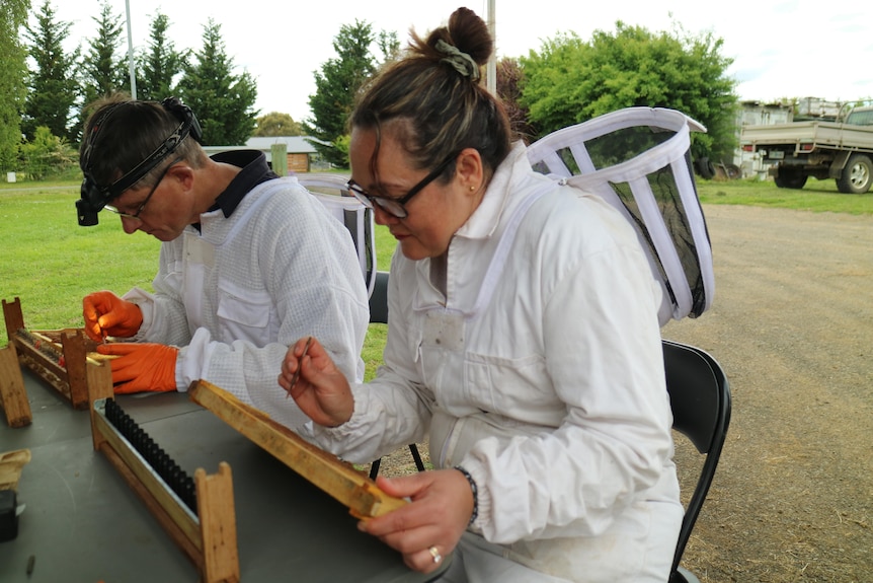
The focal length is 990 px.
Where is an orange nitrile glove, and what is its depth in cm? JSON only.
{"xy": [142, 367], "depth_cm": 151.3}
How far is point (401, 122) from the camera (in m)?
1.26
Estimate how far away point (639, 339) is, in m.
1.16
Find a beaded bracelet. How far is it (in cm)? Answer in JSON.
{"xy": [474, 494], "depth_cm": 110.6}
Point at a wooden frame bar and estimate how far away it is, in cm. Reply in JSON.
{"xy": [297, 453], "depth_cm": 105.2}
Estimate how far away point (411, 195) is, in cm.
128.4
